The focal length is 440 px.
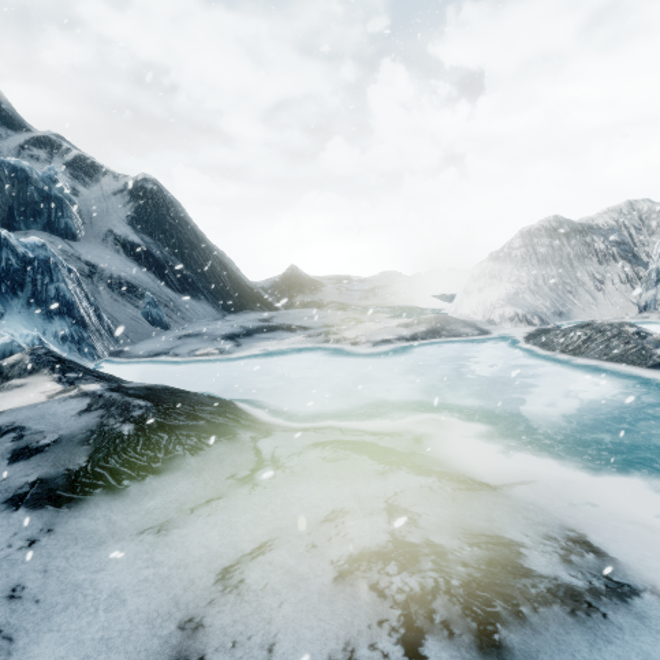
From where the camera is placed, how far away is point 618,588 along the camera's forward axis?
3.37m

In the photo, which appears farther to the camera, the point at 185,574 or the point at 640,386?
the point at 640,386

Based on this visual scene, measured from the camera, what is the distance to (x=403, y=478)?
5221 millimetres

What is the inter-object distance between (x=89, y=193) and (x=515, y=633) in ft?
120

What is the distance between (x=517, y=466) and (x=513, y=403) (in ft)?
12.1

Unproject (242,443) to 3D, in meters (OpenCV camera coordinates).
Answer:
(-1.38, 1.83, 7.05)

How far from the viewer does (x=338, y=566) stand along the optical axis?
3585mm

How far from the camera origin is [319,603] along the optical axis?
10.5 feet

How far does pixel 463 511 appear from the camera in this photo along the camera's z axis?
450 centimetres

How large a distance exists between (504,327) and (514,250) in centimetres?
609

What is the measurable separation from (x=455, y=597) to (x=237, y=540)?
7.37 ft

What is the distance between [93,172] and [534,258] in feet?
105

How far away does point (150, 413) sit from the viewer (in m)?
7.34

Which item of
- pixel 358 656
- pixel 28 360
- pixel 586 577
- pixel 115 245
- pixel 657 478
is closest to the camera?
pixel 358 656

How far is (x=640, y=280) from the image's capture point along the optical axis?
21120mm

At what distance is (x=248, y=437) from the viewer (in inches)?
284

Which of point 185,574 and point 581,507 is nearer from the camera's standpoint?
point 185,574

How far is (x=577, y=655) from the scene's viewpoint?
273cm

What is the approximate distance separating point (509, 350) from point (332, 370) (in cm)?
611

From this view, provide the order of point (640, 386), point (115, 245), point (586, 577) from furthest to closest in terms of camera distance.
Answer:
point (115, 245)
point (640, 386)
point (586, 577)

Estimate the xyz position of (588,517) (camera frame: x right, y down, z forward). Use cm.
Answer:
(283, 205, 451)

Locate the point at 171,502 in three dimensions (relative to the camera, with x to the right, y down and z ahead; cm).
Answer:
(-198, 218, 556)

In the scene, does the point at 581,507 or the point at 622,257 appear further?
the point at 622,257
